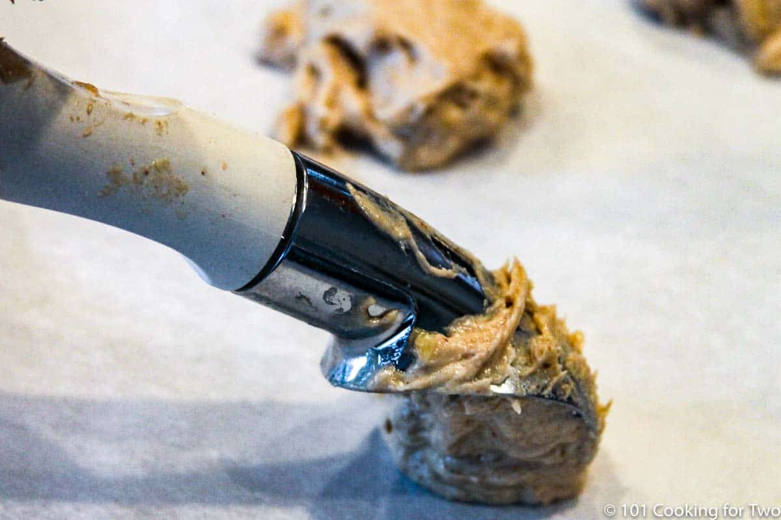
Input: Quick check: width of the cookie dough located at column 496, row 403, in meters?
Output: 0.043
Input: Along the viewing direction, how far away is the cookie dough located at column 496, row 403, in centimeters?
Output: 23.8
